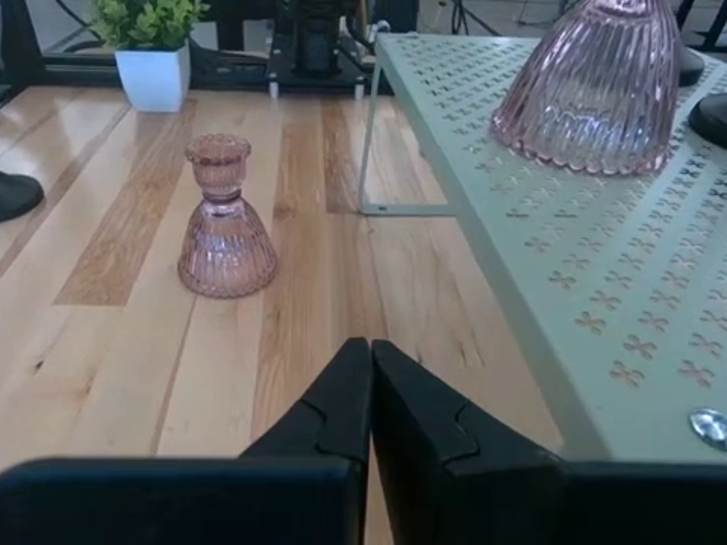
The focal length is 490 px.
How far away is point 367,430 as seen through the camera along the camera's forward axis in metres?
0.07

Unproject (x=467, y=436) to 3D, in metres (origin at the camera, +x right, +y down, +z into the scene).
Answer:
(0.013, 0.021, 0.065)

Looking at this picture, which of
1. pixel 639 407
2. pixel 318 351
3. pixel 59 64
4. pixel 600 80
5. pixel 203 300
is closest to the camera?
pixel 639 407

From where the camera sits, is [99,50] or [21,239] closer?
[21,239]

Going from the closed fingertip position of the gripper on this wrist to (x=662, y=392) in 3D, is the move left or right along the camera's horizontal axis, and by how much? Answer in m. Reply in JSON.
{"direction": "right", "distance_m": 0.060}

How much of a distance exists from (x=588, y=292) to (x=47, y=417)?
247 mm

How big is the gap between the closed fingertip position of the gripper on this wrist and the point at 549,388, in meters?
0.04

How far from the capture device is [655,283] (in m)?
0.14

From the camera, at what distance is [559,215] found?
161mm

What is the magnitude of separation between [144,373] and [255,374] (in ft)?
0.20

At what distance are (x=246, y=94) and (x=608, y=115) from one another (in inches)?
19.83

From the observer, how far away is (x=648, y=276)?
0.14 m

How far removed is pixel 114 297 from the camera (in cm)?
30.3

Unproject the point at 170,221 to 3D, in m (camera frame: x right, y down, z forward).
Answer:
(-0.150, -0.039, 0.373)

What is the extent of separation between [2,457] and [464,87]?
0.28 metres

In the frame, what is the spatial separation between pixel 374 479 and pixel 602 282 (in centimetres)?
14.4

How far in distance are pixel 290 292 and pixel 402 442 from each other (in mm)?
253

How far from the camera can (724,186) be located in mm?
189

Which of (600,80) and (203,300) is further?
(203,300)

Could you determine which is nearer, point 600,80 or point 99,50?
point 600,80

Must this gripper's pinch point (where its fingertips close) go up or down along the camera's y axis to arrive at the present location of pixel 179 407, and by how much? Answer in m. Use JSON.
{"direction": "down", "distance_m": 0.050}

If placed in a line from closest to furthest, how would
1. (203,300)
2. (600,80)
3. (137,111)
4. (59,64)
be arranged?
(600,80) → (203,300) → (137,111) → (59,64)

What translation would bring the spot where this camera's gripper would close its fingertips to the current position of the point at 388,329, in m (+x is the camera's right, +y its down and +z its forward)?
(0.013, 0.016, 0.197)

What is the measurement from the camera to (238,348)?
28.1 cm

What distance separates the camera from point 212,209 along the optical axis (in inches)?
11.82

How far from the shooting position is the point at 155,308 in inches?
11.78

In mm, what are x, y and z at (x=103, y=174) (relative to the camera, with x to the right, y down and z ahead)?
(-231, -87, 420)
